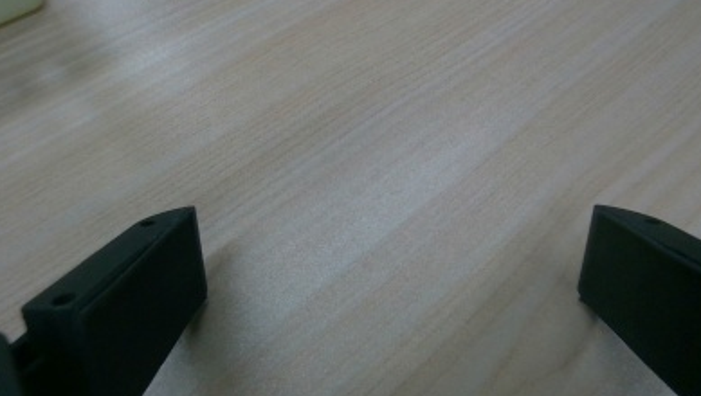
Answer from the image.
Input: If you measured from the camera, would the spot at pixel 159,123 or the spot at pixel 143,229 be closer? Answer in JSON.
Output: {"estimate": "spot at pixel 143,229"}
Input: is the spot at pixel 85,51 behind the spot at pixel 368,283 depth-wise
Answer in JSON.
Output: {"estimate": true}
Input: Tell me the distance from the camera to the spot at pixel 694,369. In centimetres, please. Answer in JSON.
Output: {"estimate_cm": 6.1}
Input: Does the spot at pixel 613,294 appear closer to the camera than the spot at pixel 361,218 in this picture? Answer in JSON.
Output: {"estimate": true}
